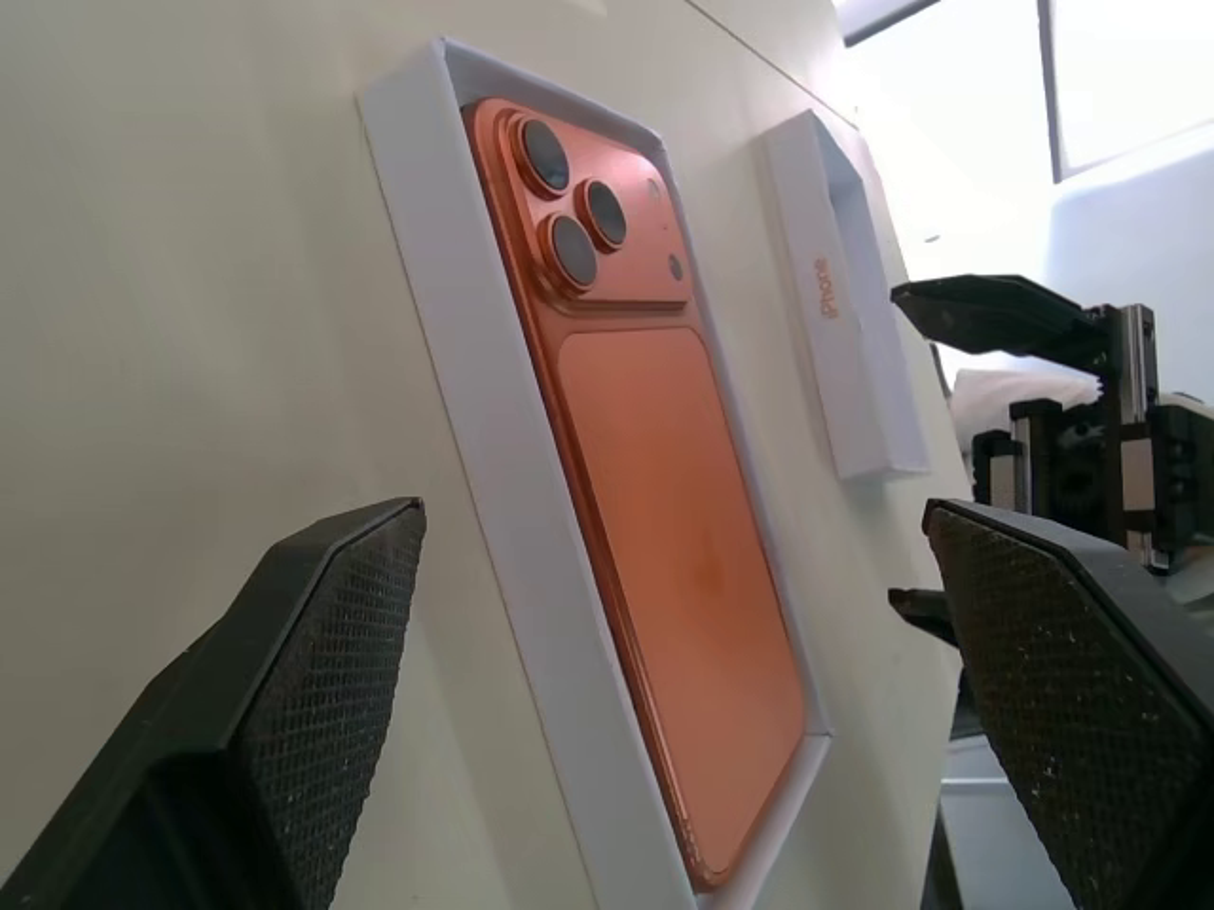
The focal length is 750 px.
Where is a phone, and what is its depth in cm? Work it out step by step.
Position in the image: (592, 245)
Opposite edges: (557, 121), (756, 819)
Apparent size = √((756 − 557)² + (819 − 121)²) = 726 px
True size ≈ 17.3 cm
Depth = focal length × true size / apparent size = 750 × 17.3 / 726 = 17.9 cm
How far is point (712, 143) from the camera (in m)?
0.329
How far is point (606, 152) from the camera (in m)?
0.191
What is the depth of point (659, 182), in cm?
21.8
